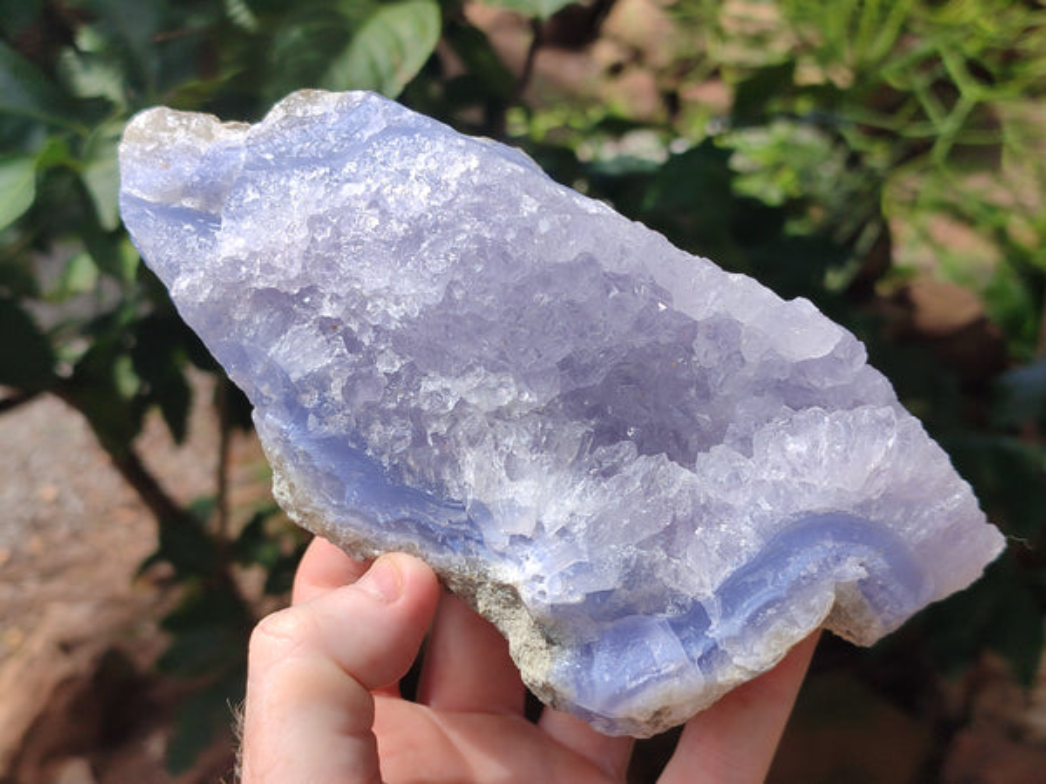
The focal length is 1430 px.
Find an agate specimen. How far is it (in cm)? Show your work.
Position in the image: (546, 399)
Edges: (121, 155), (916, 608)
Span in the image = sqrt((916 - 121)^2 + (608 - 155)^2) = 915 px
True span: about 17.3 cm
Depth = focal length * true span / span in the image = 1430 * 17.3 / 915 = 27.0 cm
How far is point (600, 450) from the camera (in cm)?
27.2
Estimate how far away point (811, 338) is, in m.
0.265
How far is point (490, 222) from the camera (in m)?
0.265
